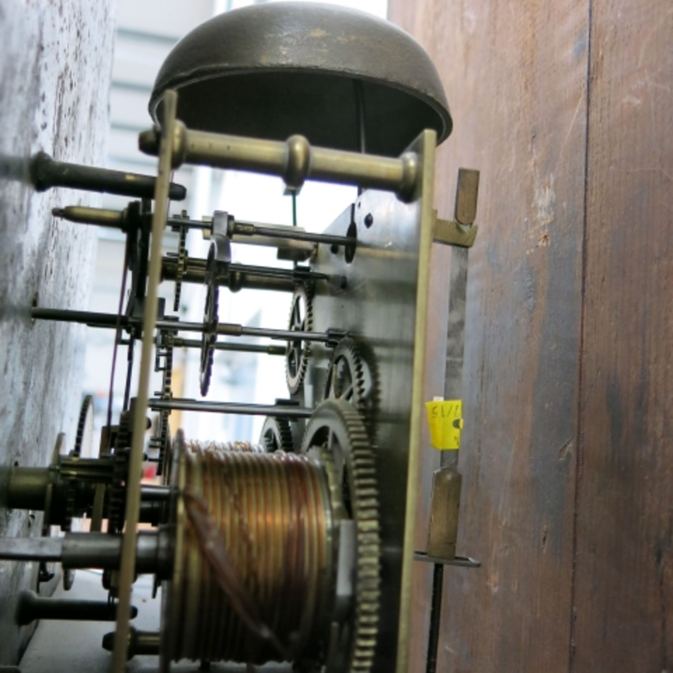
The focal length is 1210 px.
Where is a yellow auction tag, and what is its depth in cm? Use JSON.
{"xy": [445, 423], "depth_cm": 31.2}
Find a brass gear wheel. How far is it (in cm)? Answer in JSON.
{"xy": [299, 346], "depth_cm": 40.1}
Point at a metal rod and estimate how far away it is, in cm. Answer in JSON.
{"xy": [179, 324], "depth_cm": 34.1}
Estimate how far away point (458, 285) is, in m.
0.329
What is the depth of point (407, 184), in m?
0.269
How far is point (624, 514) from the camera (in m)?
0.316
